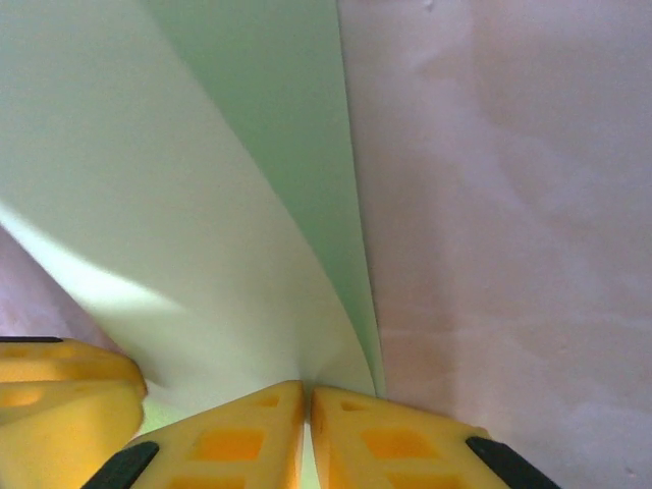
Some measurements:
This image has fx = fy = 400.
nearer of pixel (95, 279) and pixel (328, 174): Pixel (328, 174)
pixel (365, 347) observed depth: 7.7 centimeters
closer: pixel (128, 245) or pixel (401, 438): Pixel (401, 438)
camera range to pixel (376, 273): 7.2 centimeters
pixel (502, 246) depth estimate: 5.8 centimeters
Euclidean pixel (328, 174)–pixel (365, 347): 3.4 centimeters
